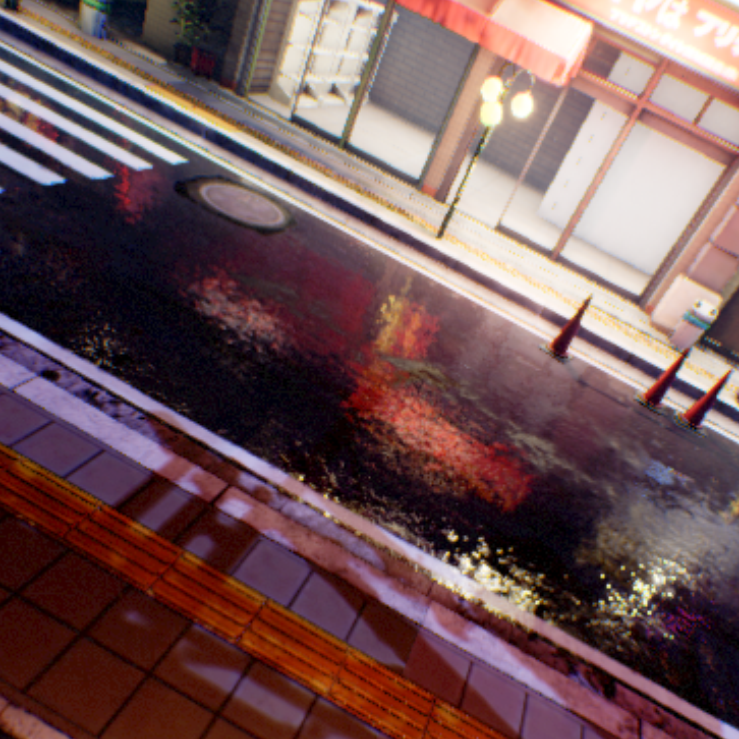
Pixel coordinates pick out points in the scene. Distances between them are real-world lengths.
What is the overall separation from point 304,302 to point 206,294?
1.05 m

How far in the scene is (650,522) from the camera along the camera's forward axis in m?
5.81

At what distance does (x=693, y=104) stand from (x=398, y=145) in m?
5.68

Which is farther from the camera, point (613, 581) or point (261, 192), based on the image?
point (261, 192)

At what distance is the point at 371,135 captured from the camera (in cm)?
1397

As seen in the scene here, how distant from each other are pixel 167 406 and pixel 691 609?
432cm

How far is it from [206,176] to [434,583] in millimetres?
6577

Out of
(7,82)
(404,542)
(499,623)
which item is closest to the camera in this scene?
(499,623)

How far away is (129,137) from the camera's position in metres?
8.90

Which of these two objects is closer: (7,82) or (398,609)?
(398,609)

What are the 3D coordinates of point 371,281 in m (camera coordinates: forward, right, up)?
(8.01, 0.04, 1.02)

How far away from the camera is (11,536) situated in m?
3.10

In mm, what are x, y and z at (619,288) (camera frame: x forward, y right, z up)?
(11042, 4261, 1340)

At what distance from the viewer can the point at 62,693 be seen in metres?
2.58

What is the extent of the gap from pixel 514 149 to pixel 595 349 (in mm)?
8731

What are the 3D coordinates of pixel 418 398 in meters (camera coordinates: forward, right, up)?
(6.10, 0.47, -0.29)

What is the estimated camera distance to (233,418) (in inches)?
190

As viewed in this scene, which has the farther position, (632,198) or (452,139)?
(632,198)

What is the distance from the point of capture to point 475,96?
34.8 ft

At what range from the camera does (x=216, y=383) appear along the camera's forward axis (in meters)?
5.11

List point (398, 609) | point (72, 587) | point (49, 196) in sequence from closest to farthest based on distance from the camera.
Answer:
1. point (72, 587)
2. point (398, 609)
3. point (49, 196)

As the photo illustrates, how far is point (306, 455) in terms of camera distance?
4.78 metres

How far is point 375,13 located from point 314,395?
11.8 m
